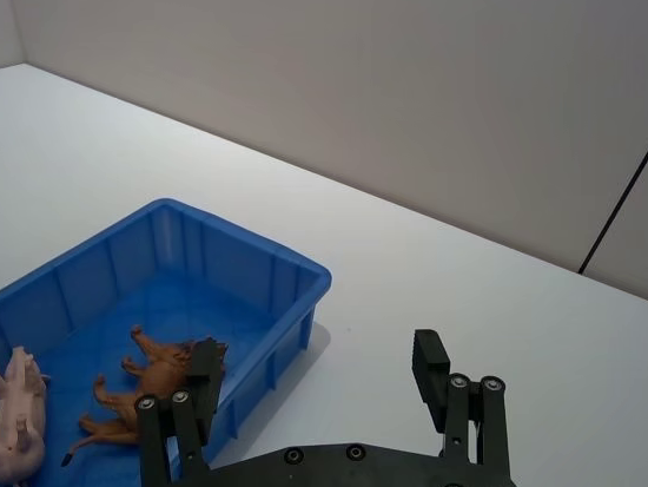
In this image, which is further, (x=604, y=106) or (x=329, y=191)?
(x=329, y=191)

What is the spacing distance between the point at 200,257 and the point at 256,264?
0.063 metres

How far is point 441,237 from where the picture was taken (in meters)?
0.535

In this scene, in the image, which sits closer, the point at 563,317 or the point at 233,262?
the point at 233,262

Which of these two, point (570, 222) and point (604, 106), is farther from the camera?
point (570, 222)

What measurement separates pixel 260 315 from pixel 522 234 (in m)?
0.315

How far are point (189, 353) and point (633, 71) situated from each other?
0.442m

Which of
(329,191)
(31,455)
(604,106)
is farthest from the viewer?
(329,191)

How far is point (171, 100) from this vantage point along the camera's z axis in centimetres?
70.3

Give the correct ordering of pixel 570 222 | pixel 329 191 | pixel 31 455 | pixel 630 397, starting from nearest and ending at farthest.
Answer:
pixel 31 455, pixel 630 397, pixel 570 222, pixel 329 191

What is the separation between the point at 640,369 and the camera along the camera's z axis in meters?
0.415

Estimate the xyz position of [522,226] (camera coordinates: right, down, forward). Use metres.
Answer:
(0.223, -0.019, 0.530)

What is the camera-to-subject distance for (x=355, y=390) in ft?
1.196

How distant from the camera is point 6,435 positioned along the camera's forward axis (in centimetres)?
26.6

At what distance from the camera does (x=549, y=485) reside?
12.73 inches

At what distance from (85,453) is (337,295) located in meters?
0.242

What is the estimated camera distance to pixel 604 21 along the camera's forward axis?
0.401m

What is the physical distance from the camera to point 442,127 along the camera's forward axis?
518 millimetres

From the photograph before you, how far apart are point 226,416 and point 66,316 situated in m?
0.160

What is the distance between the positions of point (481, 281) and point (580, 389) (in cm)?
13.4

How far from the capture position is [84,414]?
31.7 centimetres

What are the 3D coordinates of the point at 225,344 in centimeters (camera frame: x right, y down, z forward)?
(-8.0, 8.2, 37.5)

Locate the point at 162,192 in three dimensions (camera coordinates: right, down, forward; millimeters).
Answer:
(-197, -62, 553)
